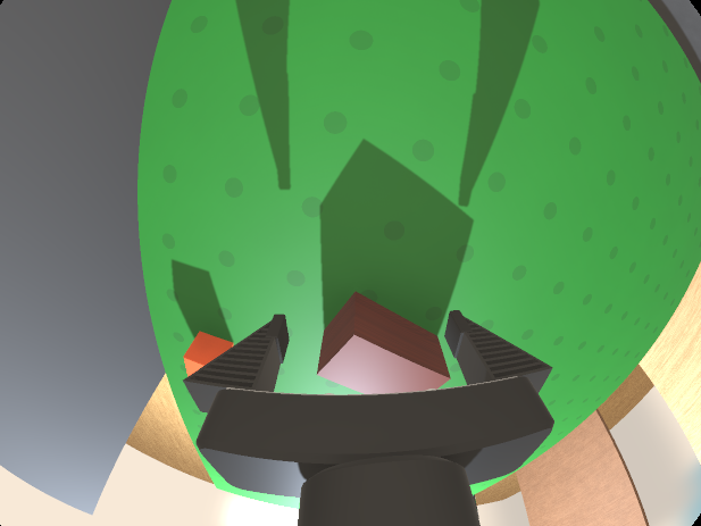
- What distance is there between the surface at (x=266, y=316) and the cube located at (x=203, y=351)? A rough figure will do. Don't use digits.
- six centimetres
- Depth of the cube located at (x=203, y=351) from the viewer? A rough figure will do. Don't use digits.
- eighteen centimetres
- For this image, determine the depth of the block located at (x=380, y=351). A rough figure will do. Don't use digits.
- fourteen centimetres
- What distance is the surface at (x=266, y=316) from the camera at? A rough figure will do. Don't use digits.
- eighteen centimetres
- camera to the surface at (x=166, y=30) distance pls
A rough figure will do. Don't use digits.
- nine centimetres
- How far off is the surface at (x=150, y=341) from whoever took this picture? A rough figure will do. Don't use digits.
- sixty-four centimetres
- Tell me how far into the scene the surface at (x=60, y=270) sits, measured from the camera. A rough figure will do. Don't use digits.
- twenty-eight centimetres
